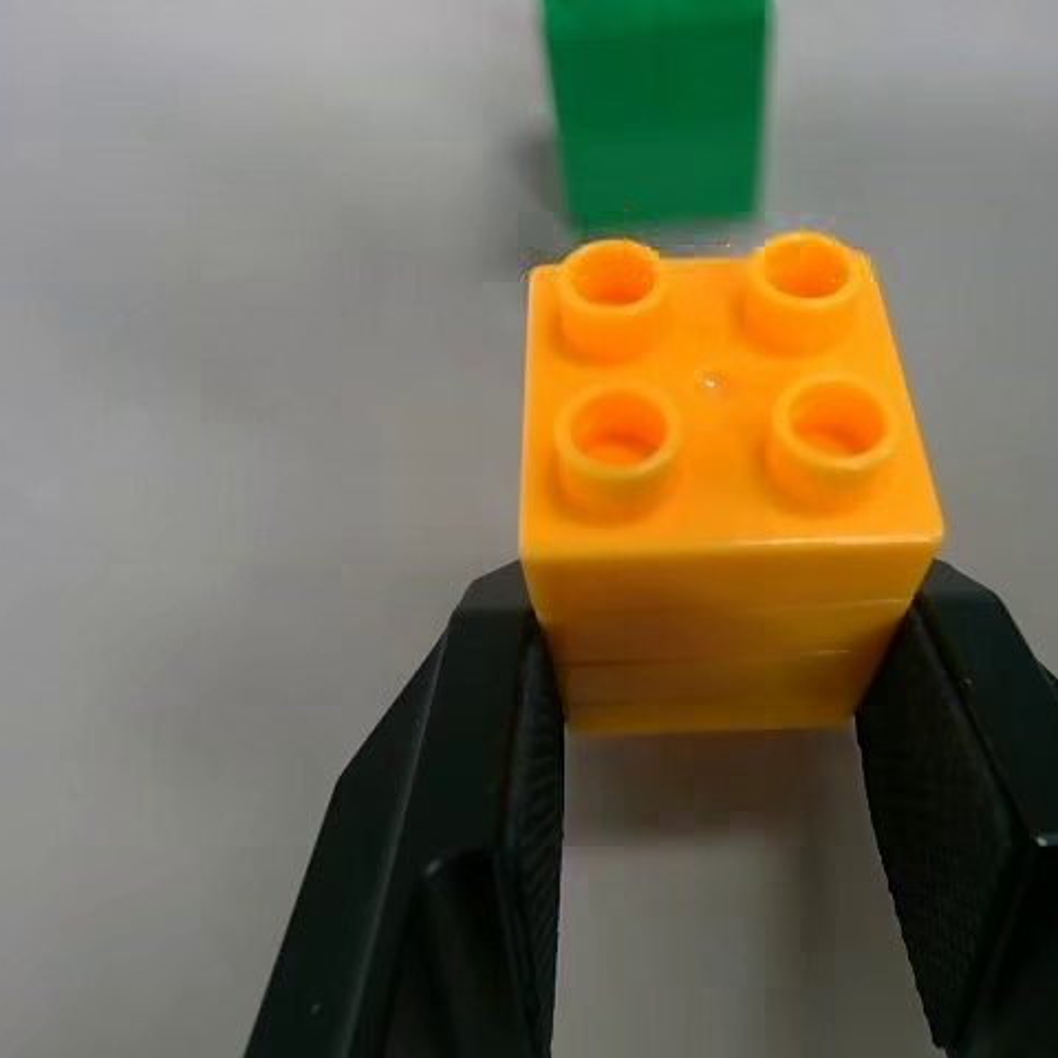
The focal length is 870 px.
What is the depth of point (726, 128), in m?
0.13
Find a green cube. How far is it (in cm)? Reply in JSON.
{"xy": [655, 98], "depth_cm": 12.3}
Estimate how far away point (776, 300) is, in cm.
7.7
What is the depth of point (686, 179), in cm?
13.5
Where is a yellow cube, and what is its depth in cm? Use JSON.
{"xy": [724, 497], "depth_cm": 7.1}
